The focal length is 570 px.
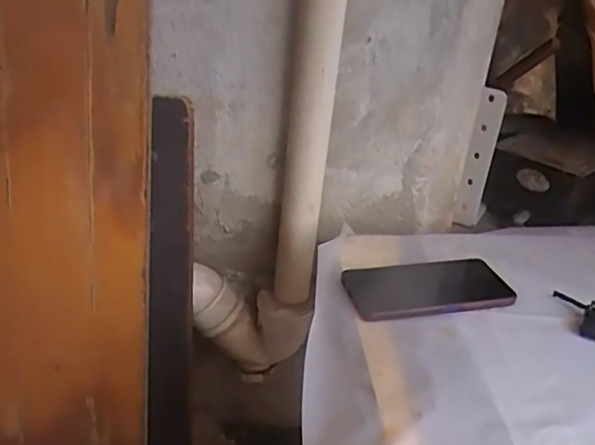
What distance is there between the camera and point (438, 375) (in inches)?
18.11

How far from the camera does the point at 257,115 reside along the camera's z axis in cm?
70.4

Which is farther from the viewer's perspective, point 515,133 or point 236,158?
point 515,133

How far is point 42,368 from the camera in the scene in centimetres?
71.5

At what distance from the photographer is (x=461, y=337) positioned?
0.51m

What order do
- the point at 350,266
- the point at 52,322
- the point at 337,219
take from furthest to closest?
the point at 337,219 → the point at 52,322 → the point at 350,266

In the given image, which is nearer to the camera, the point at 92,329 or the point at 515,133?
the point at 92,329

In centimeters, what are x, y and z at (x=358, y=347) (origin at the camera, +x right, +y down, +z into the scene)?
(5.4, 11.0, 50.5)

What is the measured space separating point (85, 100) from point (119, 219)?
0.15m

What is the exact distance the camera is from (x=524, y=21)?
0.74 metres

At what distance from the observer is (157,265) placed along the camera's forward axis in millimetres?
700

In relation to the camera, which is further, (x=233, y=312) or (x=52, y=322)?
(x=233, y=312)

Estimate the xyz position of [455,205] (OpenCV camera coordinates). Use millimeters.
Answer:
(211, -23, 762)

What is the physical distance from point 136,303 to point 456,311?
1.294ft

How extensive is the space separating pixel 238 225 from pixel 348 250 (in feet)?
0.66

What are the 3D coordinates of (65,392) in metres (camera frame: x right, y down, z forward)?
(-0.295, 0.217, 0.727)

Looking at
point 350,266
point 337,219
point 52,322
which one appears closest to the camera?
point 350,266

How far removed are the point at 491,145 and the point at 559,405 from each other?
38.2cm

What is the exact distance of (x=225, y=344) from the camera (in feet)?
2.56

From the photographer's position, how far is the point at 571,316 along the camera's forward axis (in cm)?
55.8

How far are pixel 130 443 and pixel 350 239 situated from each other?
1.322ft

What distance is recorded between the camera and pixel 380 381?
18.00 inches

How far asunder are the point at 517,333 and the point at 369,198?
284 mm
